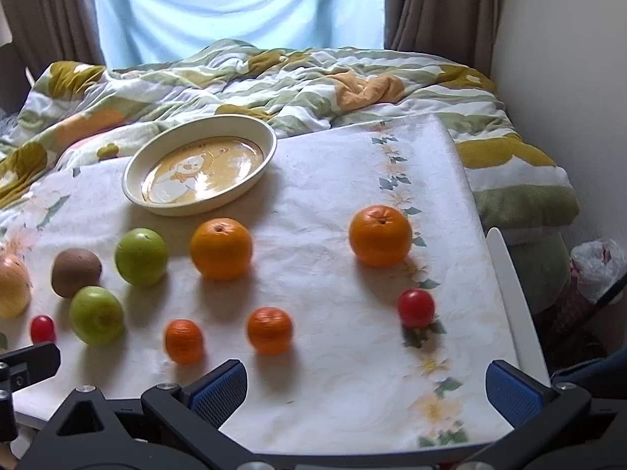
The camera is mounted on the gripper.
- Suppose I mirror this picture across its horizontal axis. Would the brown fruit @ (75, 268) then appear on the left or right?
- left
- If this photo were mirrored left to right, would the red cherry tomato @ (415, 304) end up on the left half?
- yes
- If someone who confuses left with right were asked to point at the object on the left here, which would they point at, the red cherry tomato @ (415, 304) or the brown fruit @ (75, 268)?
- the red cherry tomato
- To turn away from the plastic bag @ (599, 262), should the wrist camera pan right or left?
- left
